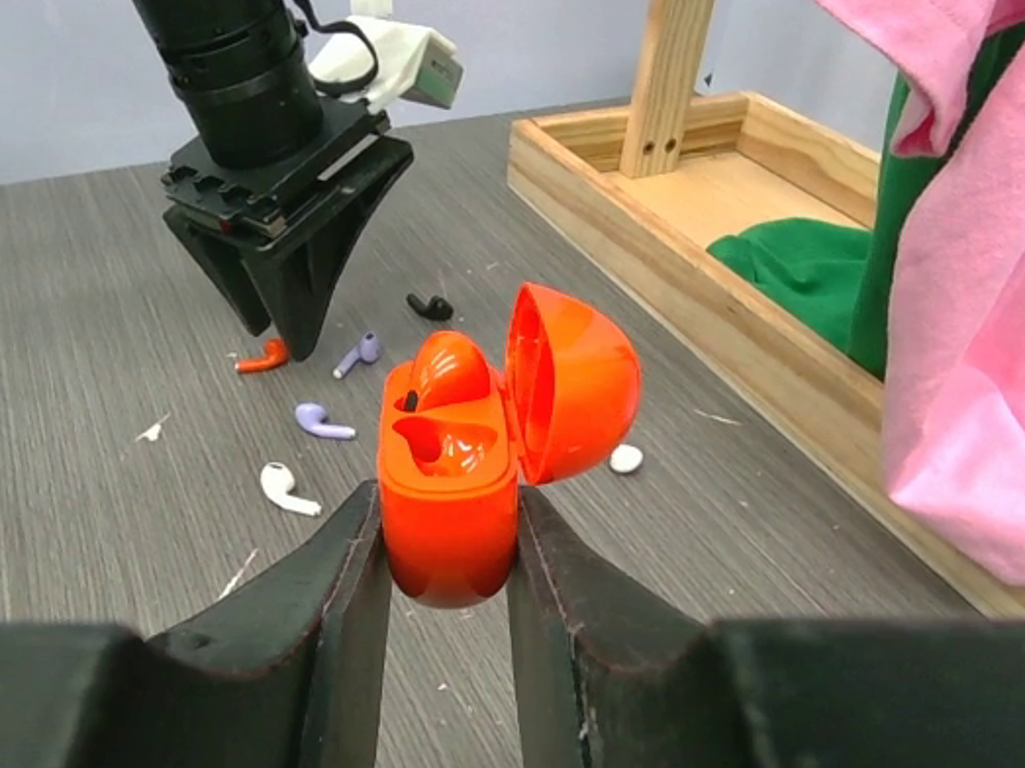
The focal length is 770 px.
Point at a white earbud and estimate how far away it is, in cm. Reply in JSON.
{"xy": [277, 477], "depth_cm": 34.9}
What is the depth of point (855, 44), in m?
0.668
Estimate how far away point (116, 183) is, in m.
0.582
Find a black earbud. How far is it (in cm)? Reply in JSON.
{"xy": [438, 310], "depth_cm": 46.2}
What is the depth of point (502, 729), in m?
0.276
